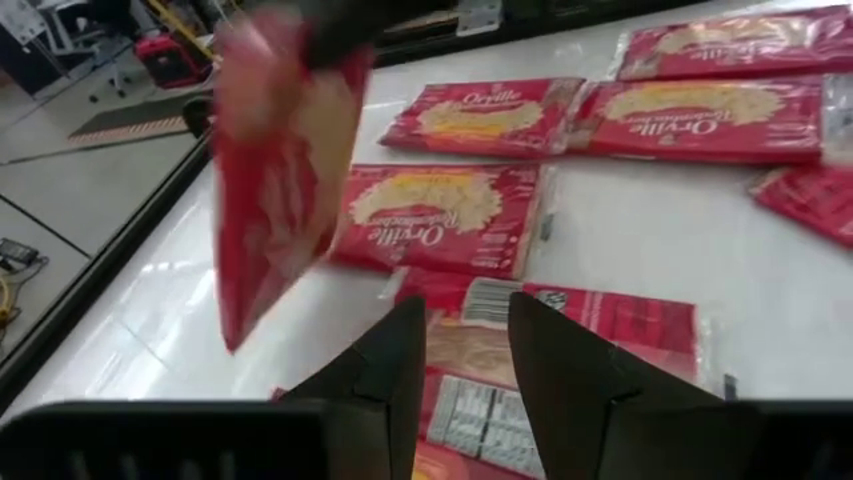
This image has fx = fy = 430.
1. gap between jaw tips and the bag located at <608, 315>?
13.1 cm
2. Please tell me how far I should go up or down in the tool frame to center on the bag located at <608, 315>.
5.1 cm down
